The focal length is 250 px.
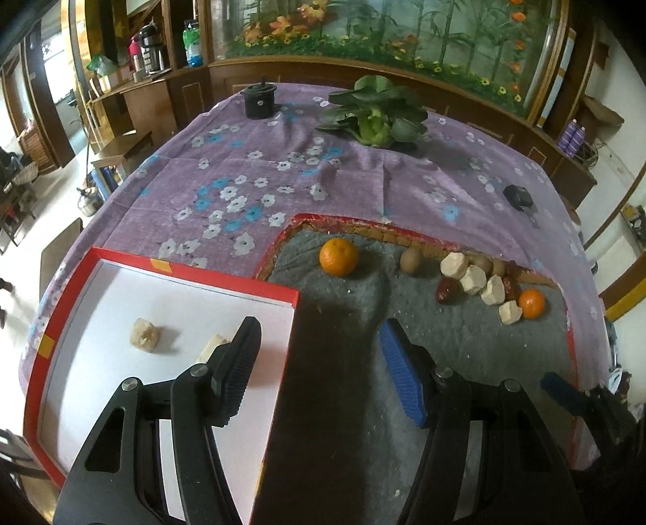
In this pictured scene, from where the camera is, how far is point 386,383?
0.569 ft

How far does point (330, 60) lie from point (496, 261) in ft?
3.913

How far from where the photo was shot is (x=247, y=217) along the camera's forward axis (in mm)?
268

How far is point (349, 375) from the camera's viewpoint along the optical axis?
17.7 centimetres

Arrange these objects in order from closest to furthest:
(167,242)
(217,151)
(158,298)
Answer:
(158,298)
(167,242)
(217,151)

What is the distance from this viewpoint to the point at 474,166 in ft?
1.243

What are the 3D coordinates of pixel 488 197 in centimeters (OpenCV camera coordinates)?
(27.6, -10.9, 33.0)

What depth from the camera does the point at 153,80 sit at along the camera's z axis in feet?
2.836

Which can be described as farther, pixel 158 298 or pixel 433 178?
pixel 433 178

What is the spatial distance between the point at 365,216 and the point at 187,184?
0.798 feet

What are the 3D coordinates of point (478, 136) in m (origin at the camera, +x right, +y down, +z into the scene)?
(0.394, -0.316, 0.467)

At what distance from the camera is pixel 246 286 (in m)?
0.191

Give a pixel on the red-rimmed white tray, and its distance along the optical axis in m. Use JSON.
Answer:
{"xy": [226, 279], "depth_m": 0.190}

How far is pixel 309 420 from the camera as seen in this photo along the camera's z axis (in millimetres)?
154

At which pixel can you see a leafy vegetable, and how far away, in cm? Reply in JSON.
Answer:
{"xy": [374, 115], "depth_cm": 32.2}

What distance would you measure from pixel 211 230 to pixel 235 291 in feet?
0.307

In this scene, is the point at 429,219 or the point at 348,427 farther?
the point at 429,219

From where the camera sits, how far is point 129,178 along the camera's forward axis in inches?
11.55

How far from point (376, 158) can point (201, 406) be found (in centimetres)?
36.1

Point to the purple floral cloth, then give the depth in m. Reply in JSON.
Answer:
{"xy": [242, 182], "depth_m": 0.302}
